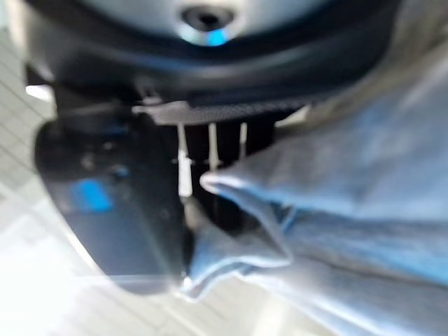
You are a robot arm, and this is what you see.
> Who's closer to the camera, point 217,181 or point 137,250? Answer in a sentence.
Of the two, point 217,181 and point 137,250, the one nearest the camera is point 137,250.
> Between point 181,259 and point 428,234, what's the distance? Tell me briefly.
The 3D distance between point 181,259 and point 428,234 comes to 3.3 in.
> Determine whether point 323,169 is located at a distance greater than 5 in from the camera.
No
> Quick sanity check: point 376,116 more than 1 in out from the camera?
Yes
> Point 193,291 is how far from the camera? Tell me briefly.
Point 193,291 lies at roughly 3.5 in from the camera.
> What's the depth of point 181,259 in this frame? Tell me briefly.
Point 181,259 appears at a camera distance of 3.1 in.
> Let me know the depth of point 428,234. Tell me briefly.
Judging by eye, point 428,234 is 2.7 in from the camera.
